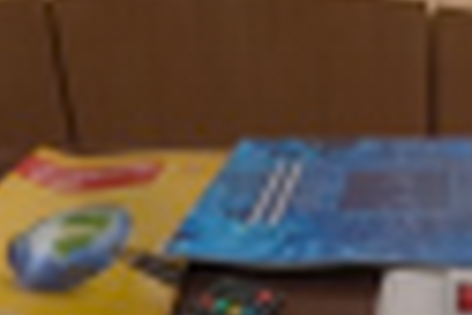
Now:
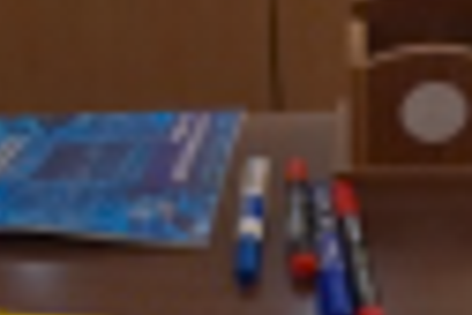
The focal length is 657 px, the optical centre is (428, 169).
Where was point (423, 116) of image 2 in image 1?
out of view
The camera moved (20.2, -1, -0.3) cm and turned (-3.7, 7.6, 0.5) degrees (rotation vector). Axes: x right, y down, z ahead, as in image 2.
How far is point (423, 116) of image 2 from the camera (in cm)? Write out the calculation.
Same point in image 1: out of view, so can't triangulate
Depth by eye ≈ 49.1 cm
